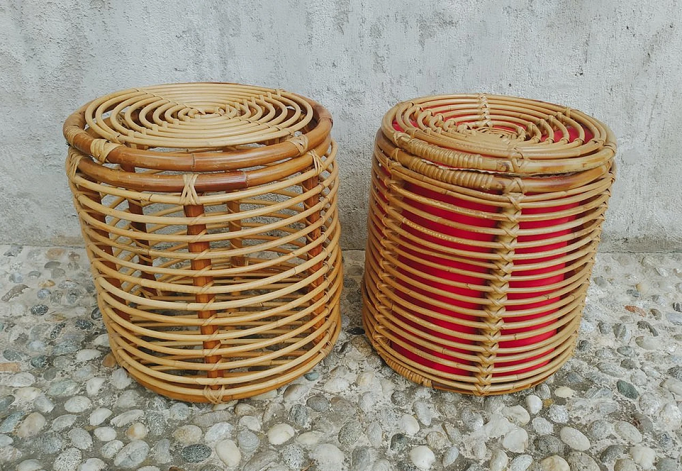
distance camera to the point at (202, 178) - 1.000 metres
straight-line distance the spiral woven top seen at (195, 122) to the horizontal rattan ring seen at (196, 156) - 0.126 metres
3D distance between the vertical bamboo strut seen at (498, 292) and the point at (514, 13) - 0.613 metres
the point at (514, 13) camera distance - 1.415 metres
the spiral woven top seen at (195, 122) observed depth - 1.113 metres
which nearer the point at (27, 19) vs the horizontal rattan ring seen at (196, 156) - the horizontal rattan ring seen at (196, 156)
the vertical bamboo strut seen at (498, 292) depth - 1.069 metres
